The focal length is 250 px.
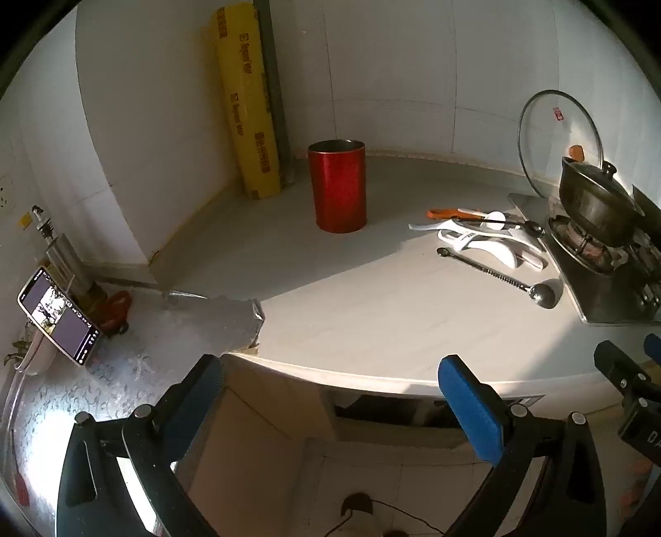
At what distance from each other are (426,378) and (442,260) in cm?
18.5

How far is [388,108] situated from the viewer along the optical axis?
0.49 metres

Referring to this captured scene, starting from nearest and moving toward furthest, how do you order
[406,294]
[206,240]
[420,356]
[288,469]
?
[420,356] → [406,294] → [206,240] → [288,469]

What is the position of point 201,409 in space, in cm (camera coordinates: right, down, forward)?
(-5.0, 4.9, 7.9)

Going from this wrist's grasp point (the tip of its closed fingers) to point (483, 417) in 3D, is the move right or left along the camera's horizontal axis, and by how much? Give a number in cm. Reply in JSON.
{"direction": "right", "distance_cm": 5.1}

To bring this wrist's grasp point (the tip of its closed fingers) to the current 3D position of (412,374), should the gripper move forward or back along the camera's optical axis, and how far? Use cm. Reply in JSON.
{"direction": "forward", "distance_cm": 9.9}

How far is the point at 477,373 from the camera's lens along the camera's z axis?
217 millimetres

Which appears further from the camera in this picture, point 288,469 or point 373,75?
point 288,469

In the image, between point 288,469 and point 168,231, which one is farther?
point 288,469

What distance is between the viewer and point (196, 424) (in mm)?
74

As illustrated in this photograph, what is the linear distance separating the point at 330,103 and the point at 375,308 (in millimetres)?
510

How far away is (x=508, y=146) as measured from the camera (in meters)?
0.46

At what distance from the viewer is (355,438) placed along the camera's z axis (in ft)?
2.35

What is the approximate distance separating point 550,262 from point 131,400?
0.65 m

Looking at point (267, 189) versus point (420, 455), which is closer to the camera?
point (267, 189)

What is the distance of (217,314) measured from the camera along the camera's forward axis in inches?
11.89

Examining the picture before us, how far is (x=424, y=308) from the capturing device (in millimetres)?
285

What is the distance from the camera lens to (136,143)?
0.794 ft

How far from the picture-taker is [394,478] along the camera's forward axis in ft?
2.32

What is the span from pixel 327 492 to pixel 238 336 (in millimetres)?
813

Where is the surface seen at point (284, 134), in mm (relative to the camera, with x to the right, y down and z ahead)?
(-107, -333, 500)

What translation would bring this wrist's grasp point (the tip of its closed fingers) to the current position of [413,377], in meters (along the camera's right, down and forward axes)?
(0.080, 0.057, 0.096)

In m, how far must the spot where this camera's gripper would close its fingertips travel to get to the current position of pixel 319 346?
0.14

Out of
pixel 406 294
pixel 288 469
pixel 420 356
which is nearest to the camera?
pixel 420 356

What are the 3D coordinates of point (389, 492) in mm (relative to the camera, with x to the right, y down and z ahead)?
(207, 756, 668)

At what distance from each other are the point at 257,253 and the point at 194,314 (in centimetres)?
13.9

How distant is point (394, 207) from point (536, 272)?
28.4 cm
